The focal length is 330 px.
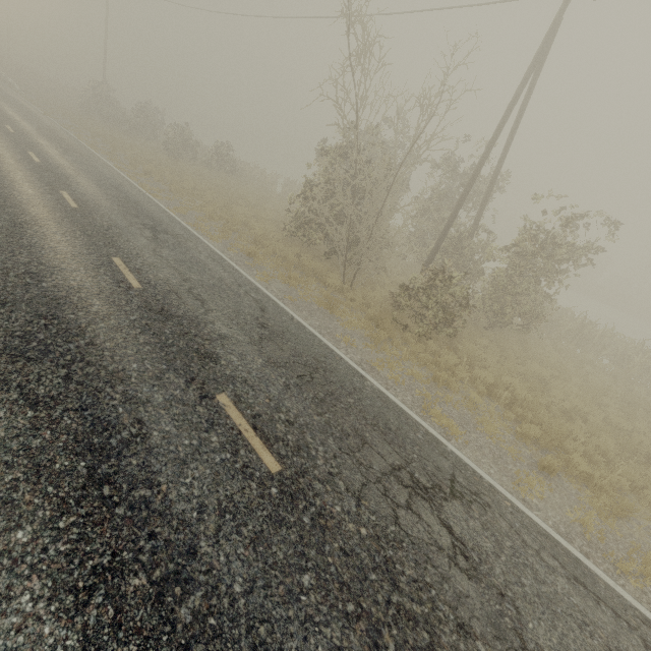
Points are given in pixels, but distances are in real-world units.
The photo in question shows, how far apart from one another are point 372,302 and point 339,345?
3.77 meters

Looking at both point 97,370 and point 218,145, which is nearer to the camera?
point 97,370

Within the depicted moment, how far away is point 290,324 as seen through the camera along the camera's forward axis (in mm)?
8969

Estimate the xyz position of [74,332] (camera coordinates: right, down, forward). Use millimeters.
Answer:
(-4619, 122, 5996)

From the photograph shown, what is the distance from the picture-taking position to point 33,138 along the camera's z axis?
56.6 ft

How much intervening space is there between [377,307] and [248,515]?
9.16 meters

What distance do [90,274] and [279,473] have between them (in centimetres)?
673

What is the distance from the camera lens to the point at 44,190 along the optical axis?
11445 mm

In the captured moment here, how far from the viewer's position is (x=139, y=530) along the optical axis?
12.0 feet

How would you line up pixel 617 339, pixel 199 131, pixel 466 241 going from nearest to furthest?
pixel 466 241, pixel 617 339, pixel 199 131

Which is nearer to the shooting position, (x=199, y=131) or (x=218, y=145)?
(x=218, y=145)

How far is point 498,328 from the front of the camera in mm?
14492

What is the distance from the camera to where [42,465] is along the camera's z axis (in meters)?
3.94

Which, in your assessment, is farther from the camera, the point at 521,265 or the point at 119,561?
the point at 521,265

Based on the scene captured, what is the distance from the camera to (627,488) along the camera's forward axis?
729 cm

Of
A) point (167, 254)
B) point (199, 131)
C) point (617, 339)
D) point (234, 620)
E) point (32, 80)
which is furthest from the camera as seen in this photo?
point (199, 131)

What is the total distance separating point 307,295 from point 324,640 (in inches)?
370

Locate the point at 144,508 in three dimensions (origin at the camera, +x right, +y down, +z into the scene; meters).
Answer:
(-2.15, 2.17, 3.87)

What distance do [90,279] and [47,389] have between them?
3.70 meters

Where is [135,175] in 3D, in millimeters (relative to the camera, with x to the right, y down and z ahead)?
(-10800, -8542, 18531)

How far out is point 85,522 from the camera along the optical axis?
11.8 feet

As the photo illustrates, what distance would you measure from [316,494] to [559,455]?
21.6ft

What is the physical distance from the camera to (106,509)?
3746 mm
